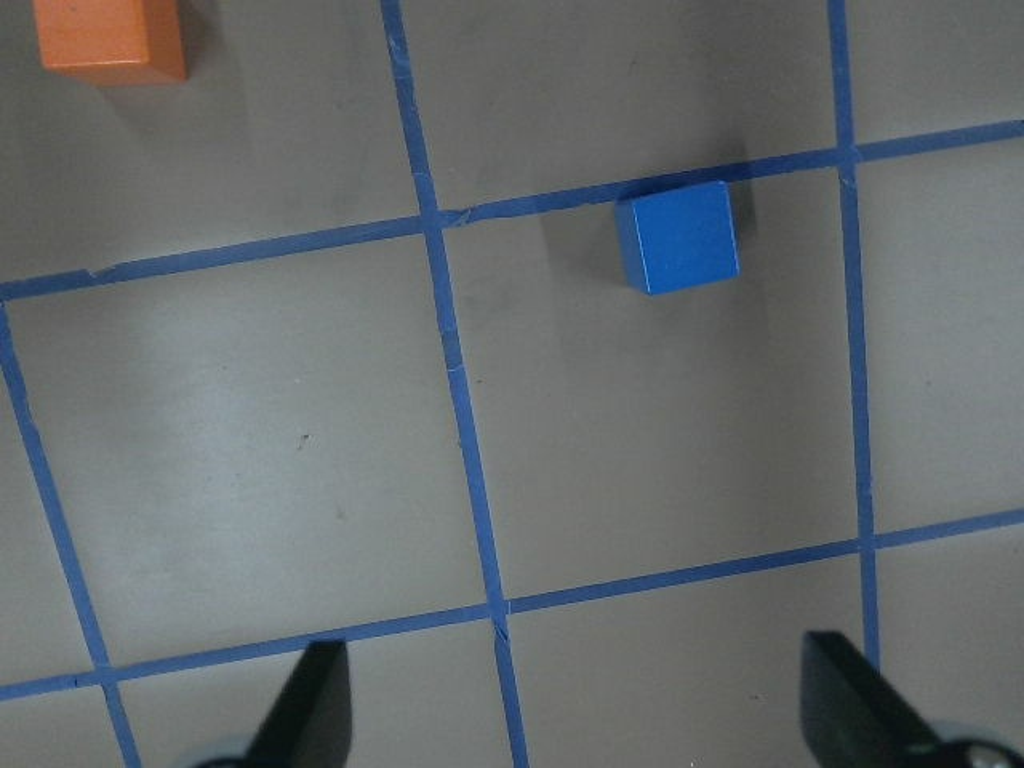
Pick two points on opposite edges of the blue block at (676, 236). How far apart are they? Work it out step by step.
True size ≈ 4.8 cm
Opposite edges: (668, 192), (687, 286)
Size in the image = √((687 - 668)² + (286 - 192)²) = 96 px
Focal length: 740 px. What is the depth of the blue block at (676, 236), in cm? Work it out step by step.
Depth = focal length × true size / size in the image = 740 × 4.8 / 96 = 37.0 cm
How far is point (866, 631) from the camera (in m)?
0.488
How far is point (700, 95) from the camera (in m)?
0.410
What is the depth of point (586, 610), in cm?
47.2
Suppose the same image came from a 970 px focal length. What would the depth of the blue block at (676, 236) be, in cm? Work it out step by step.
Depth = focal length × true size / size in the image = 970 × 4.8 / 96 = 48.5 cm
